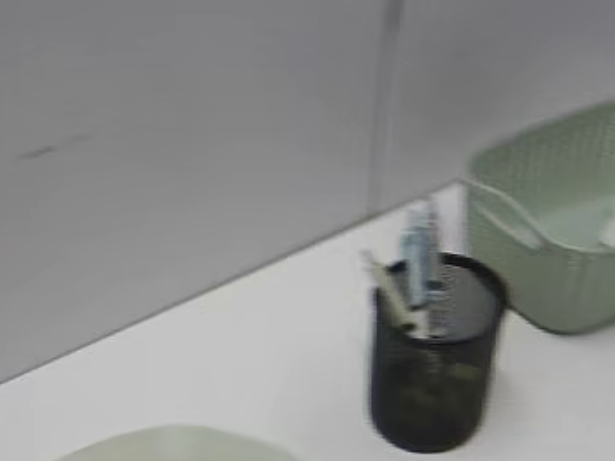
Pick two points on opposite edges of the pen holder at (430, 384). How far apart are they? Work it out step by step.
True size ≈ 7.0 cm
Opposite edges: (373, 351), (494, 356)
Size in the image = √((494 − 373)² + (356 − 351)²) = 121 px
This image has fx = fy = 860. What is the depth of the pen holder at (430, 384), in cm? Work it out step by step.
Distance from the camera = focal length × true size ÷ size in the image = 860 × 7.0 ÷ 121 = 49.8 cm
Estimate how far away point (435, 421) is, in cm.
52.5
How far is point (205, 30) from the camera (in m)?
0.540
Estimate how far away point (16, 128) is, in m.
0.505
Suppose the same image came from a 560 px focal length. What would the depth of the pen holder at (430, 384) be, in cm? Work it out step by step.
Distance from the camera = focal length × true size ÷ size in the image = 560 × 7.0 ÷ 121 = 32.4 cm
